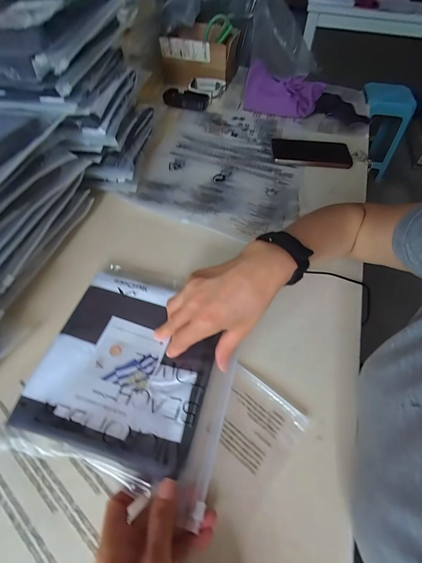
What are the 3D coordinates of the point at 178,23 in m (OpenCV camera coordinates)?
(-0.083, -0.654, 0.672)

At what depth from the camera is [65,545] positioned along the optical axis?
9.39 inches

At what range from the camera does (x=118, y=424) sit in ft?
0.86

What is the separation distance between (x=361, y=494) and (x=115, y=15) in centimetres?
68.1

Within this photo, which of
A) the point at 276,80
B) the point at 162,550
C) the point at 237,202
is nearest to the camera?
the point at 162,550

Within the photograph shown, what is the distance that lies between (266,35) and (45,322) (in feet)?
2.80

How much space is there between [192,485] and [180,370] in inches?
4.21

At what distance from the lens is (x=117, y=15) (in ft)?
1.36

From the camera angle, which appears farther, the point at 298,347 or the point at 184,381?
the point at 298,347

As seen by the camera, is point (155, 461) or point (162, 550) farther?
point (155, 461)

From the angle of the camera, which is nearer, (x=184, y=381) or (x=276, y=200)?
(x=184, y=381)

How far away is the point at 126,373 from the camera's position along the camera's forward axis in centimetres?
29.9

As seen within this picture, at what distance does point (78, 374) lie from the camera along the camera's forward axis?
29.7cm

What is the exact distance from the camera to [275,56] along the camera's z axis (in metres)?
0.74

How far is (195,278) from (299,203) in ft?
1.02

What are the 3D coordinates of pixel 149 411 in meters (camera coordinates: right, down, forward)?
(-0.063, 0.134, 0.273)

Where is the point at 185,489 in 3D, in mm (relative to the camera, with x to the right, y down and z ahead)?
(-24, 197, 251)

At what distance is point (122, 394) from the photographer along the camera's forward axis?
0.28m

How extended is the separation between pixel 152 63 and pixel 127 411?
2.685ft

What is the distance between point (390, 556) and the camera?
0.19 m

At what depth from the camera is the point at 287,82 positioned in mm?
635

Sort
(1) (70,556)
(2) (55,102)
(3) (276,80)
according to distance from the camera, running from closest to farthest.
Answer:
(1) (70,556)
(2) (55,102)
(3) (276,80)

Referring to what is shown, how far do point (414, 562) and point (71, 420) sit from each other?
292 millimetres
